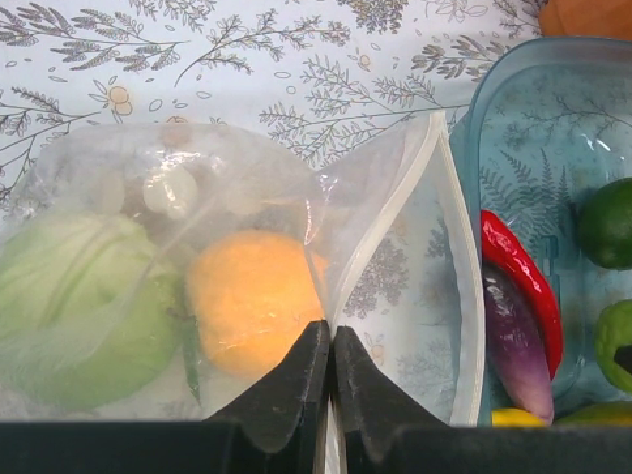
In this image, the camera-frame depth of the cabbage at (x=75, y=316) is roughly 23.8 centimeters.
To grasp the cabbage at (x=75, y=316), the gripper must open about 9.5 centimeters.
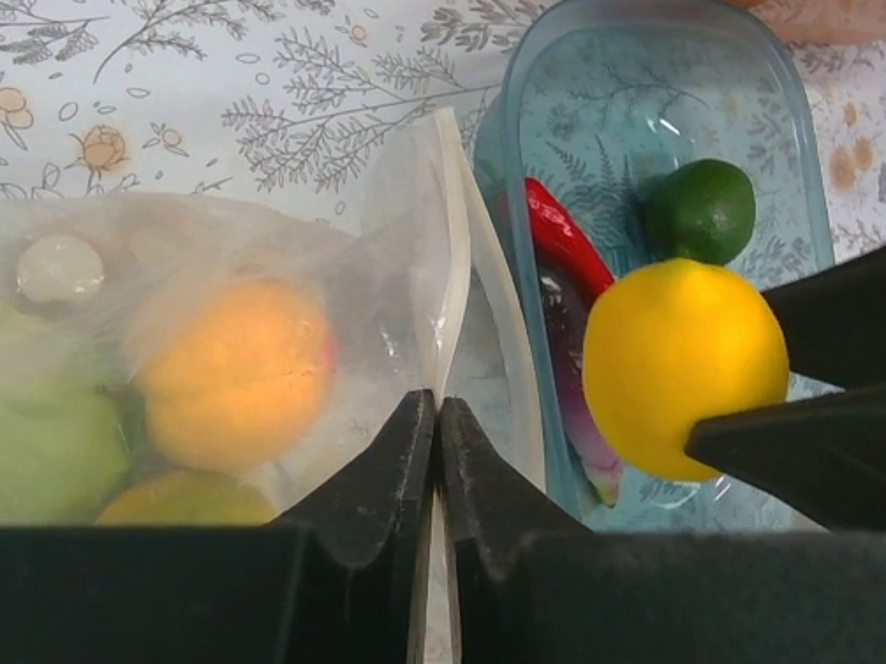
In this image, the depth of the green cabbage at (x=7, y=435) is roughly 21.9 centimeters.
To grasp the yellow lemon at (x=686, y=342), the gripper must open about 6.8 centimeters.
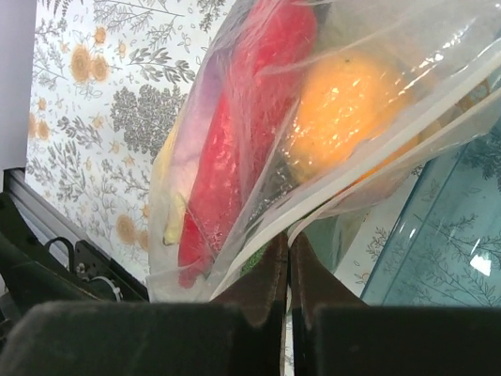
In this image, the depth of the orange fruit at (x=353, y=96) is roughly 15.2 centimeters.
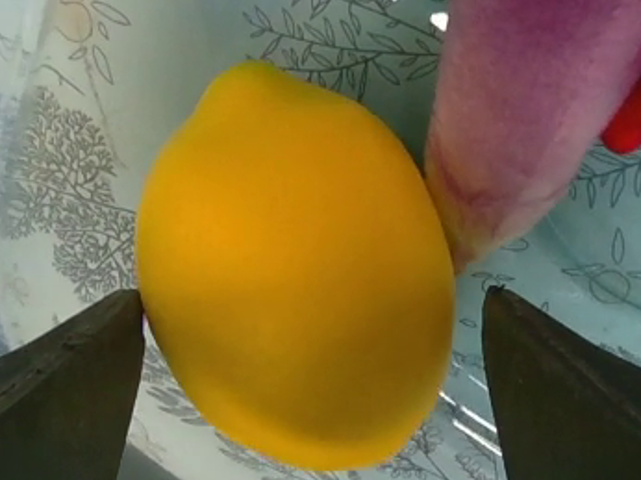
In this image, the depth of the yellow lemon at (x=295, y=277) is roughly 12.8 centimeters.
